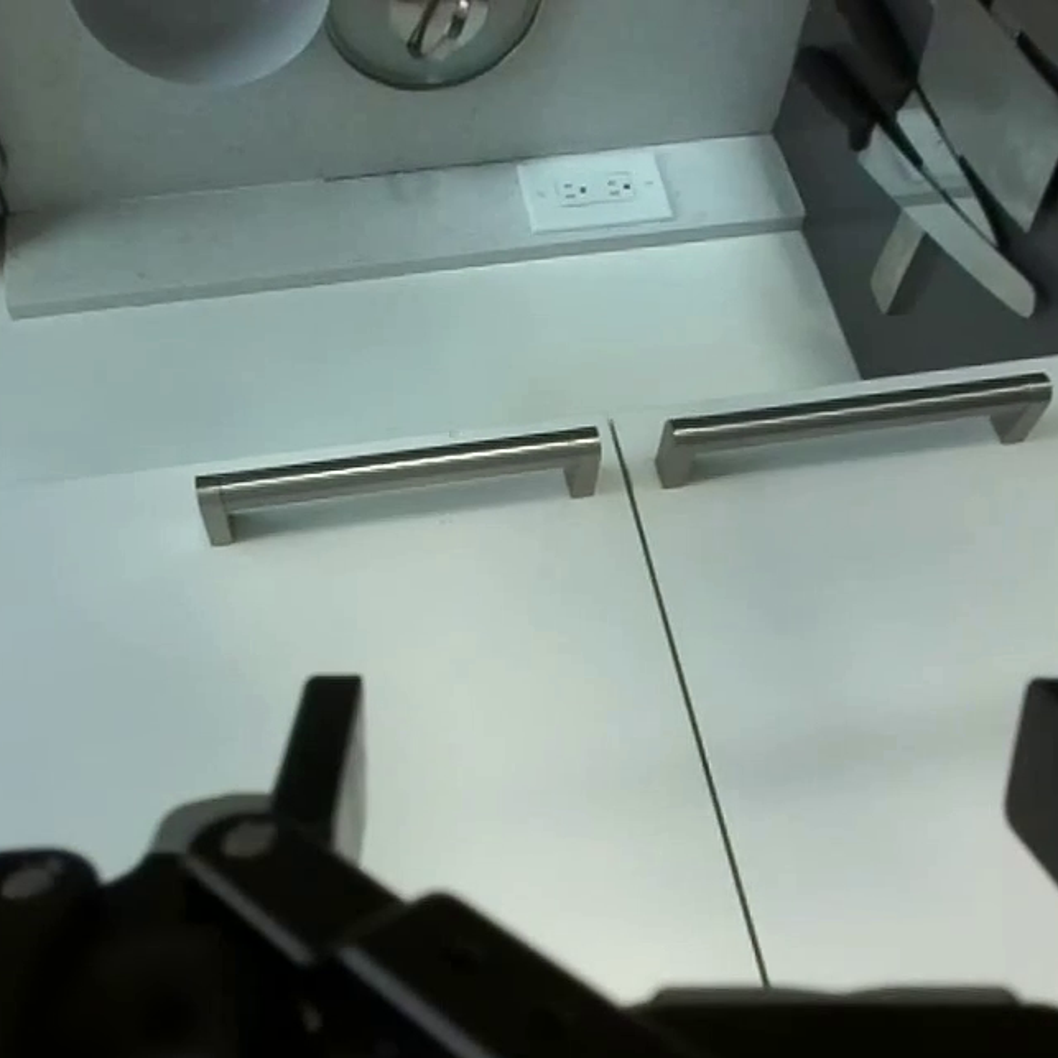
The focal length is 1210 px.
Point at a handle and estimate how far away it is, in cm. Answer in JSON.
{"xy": [555, 450], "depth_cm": 53.3}
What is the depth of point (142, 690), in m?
0.50
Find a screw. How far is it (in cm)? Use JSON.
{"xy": [247, 841], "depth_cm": 11.5}
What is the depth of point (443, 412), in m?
0.97
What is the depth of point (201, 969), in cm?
11.2
